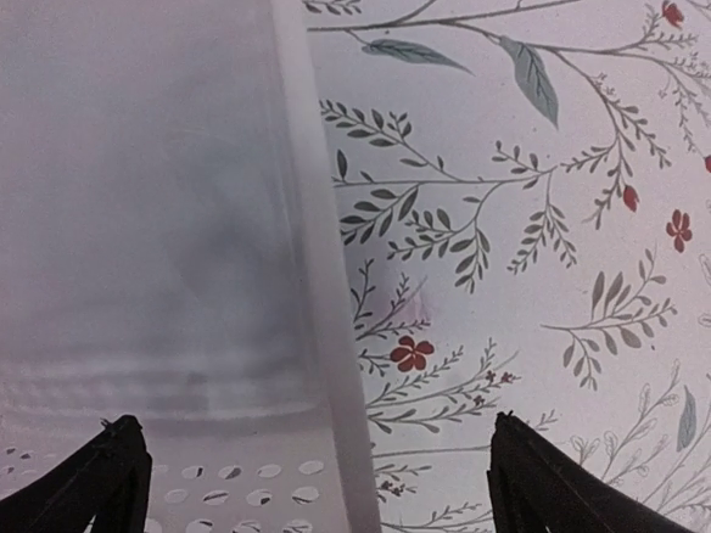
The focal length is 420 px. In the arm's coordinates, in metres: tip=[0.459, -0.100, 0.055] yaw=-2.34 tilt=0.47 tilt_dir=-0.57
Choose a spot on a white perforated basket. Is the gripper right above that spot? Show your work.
White perforated basket: at (135, 247)
Where the gripper would land: (333, 380)
Error right in the picture ≈ -0.077 m
Error up in the picture ≈ 0.048 m
Picture right, in the arm's axes = (cos(yaw), sin(yaw)) = (cos(-2.34), sin(-2.34)) = (-0.696, -0.718)
Picture up, in the arm's axes = (-sin(yaw), cos(yaw)) = (0.718, -0.696)
Move = error right × picture right + error up × picture up = -0.077 × (-0.696, -0.718) + 0.048 × (0.718, -0.696) = (0.088, 0.022) m
Target = tip + move = (0.459, -0.100) + (0.088, 0.022) = (0.547, -0.078) m
Length of the move = √(0.088² + 0.022²) = 0.091 m
Lined up (within 0.02 m)? 0.091 ≥ 0.02, so no
